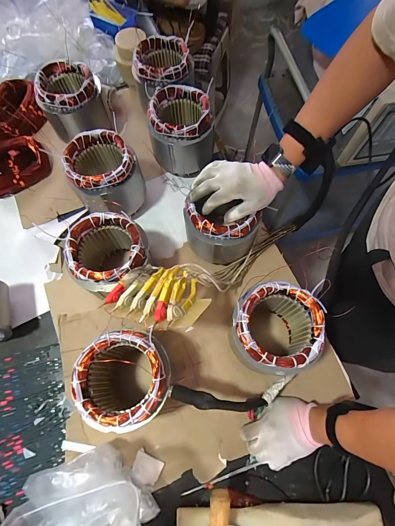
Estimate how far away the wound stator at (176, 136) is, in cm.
69.7
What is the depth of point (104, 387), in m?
0.43
